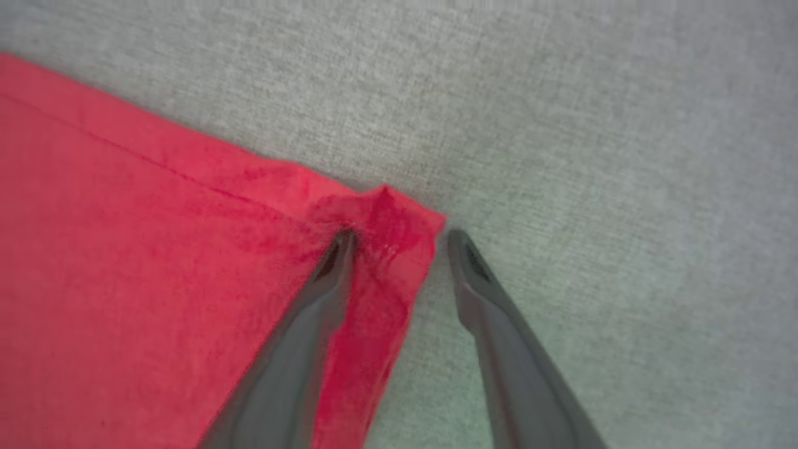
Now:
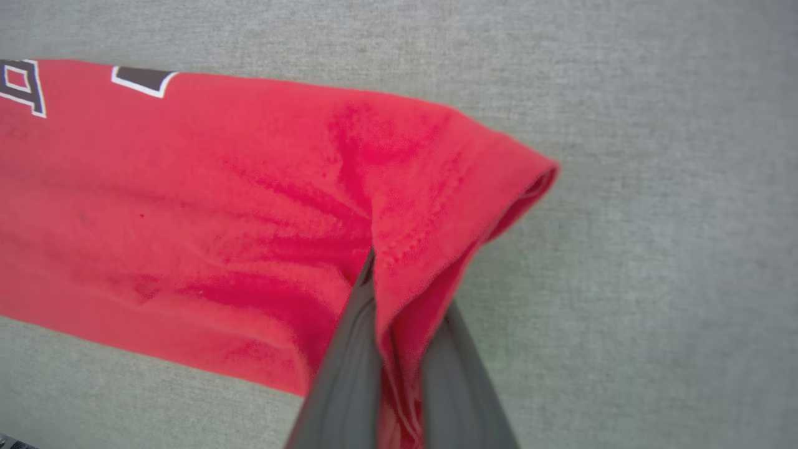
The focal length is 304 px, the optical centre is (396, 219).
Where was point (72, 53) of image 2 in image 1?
out of view
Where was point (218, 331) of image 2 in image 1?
out of view
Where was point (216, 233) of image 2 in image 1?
out of view
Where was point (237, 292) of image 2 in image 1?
out of view
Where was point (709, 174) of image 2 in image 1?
out of view
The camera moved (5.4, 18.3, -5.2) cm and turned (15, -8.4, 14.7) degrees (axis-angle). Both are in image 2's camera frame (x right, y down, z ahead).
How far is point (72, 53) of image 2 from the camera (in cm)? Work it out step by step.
Same point in image 1: out of view, so can't triangulate
Depth by eye ≈ 14.6 cm
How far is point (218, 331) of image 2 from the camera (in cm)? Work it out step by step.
Same point in image 1: out of view, so can't triangulate
Depth by eye ≈ 12.8 cm
